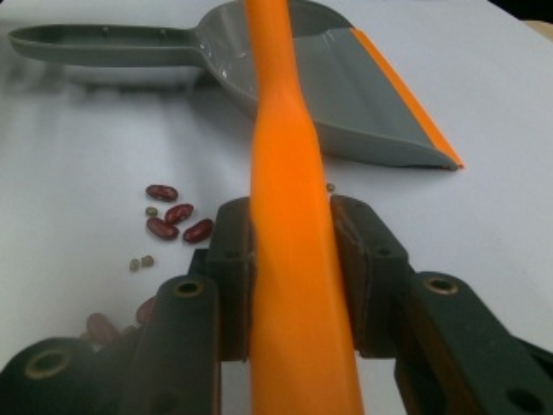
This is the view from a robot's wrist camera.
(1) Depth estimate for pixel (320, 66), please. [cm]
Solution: Roughly 28.8 centimeters.
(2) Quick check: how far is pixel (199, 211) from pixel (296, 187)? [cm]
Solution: I get 9.9 centimeters.
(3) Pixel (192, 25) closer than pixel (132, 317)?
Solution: No.
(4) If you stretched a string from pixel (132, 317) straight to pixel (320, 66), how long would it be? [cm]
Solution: About 22.7 centimeters, straight-line.
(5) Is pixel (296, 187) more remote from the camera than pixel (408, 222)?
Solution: No.
